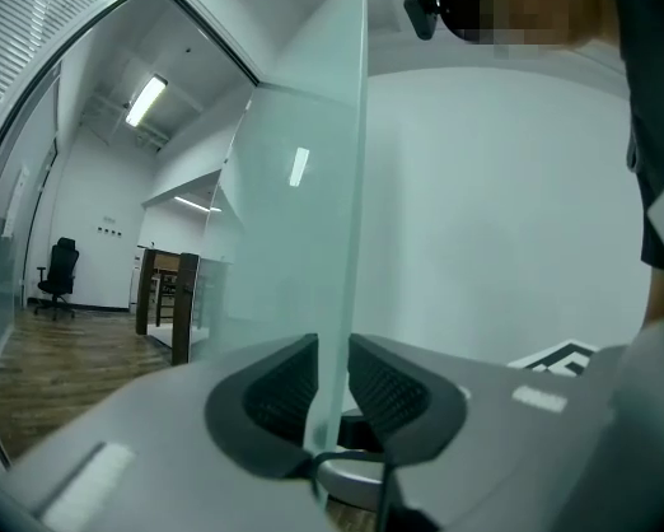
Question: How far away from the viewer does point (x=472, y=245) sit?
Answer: 0.567 metres

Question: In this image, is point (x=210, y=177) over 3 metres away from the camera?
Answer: no

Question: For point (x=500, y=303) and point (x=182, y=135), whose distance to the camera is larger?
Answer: point (x=182, y=135)

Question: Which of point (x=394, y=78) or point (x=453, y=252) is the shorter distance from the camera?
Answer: point (x=453, y=252)

